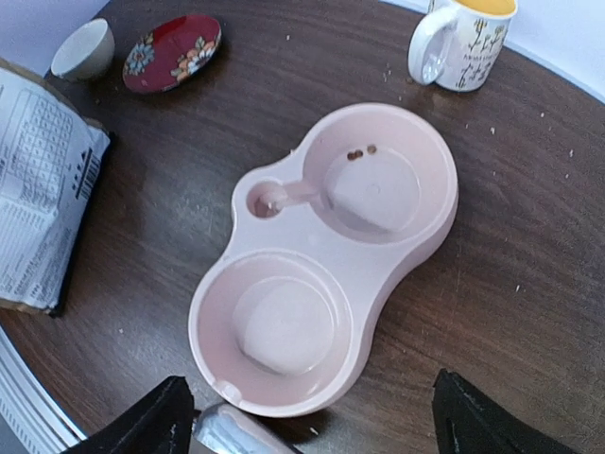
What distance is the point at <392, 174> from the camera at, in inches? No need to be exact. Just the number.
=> 12
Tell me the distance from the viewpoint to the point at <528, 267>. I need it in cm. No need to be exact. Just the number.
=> 26
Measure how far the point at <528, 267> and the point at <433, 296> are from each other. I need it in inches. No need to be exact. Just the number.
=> 4
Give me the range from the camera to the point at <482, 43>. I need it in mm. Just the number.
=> 243
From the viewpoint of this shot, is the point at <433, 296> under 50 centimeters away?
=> yes
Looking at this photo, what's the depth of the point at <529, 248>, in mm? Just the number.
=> 269
